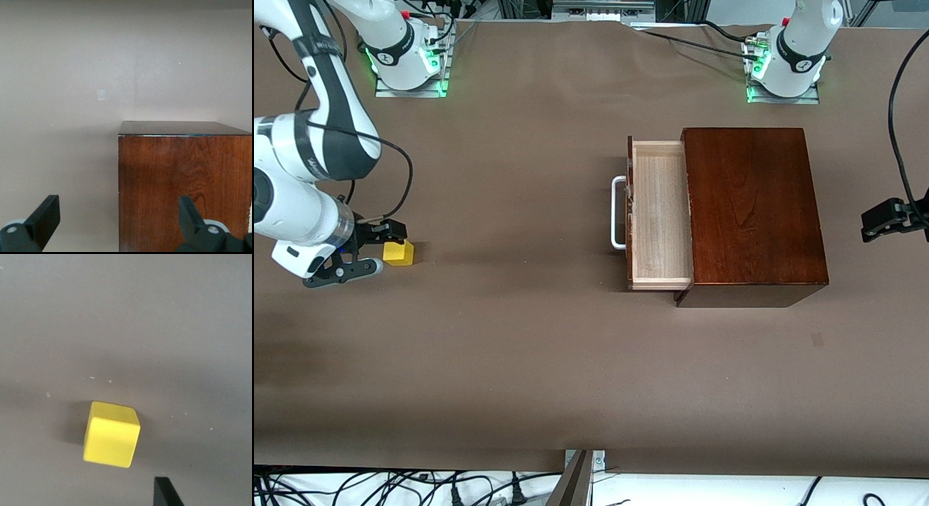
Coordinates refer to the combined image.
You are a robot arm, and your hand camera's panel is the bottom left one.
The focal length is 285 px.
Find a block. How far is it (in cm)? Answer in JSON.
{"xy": [111, 434], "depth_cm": 28.3}
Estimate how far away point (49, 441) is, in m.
0.343
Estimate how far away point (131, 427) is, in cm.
28.2
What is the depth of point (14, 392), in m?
0.326
